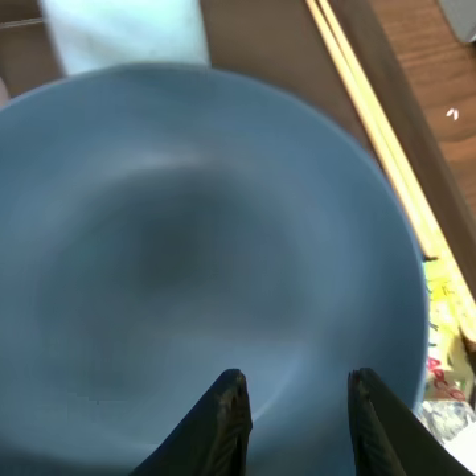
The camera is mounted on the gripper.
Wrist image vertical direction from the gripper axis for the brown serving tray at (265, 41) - up
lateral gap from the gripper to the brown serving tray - 2.0 cm to the left
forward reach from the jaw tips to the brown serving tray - 20.7 cm
